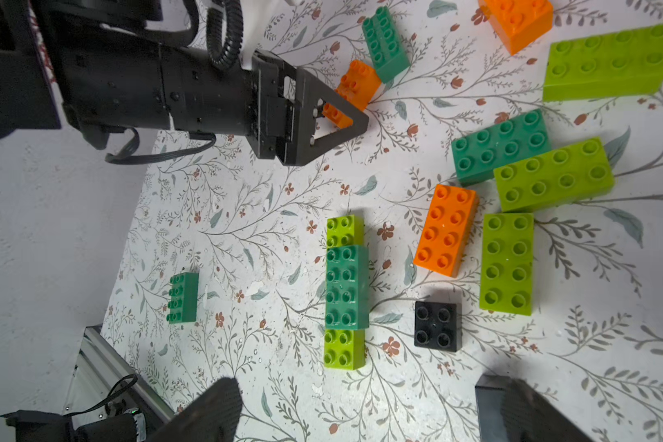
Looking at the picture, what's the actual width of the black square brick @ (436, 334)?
3.2 centimeters
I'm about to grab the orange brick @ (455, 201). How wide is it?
3.5 centimeters
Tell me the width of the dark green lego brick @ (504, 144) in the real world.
3.0 centimeters
